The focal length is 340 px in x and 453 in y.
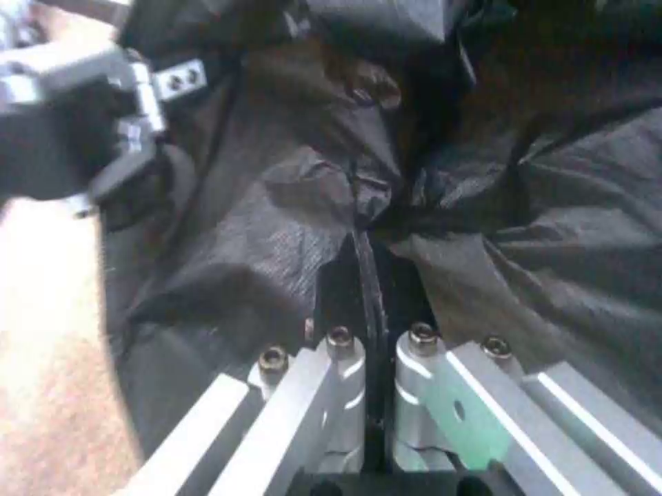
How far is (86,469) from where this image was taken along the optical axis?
0.512 metres

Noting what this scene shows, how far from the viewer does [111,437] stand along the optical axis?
52.0 centimetres

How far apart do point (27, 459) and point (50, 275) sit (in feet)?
0.829

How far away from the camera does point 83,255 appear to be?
0.653 meters

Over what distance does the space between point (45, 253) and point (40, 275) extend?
3.5cm

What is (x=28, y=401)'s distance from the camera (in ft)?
1.874

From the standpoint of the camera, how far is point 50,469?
1.720 ft

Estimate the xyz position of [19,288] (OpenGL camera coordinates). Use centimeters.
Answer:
(-61.6, -5.9, -65.3)

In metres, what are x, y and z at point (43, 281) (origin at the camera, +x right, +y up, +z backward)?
(-0.567, -0.048, -0.651)

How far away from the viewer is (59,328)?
0.607m

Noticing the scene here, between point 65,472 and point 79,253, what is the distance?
0.300 m

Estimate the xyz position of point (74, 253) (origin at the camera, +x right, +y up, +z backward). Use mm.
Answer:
(-512, -7, -660)

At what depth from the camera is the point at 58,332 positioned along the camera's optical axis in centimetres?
60.4

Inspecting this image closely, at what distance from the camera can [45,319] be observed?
2.033ft

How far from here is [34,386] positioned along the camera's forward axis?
22.79 inches
